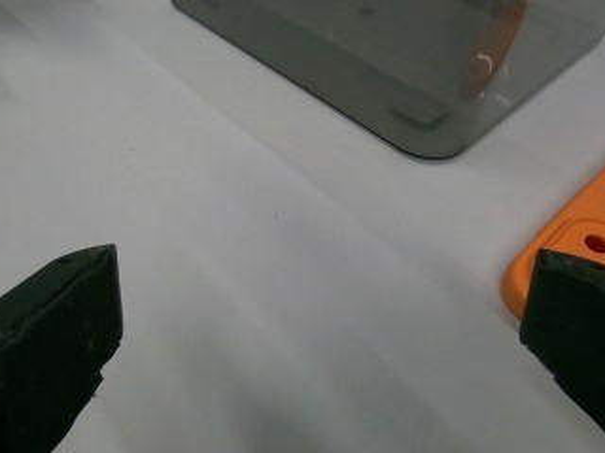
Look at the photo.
In camera coordinates, the box located at (407, 57) has a depth of 22.7 cm.
Of the surface at (316, 27) and the surface at (377, 99), the one with the larger depth is the surface at (316, 27).
Judging by eye, the surface at (405, 55) is 22.9 cm from the camera.
The vector from the surface at (31, 259) to the box located at (407, 57) has a length of 20.8 cm.
The scene depth at the surface at (216, 278) is 15.0 cm.
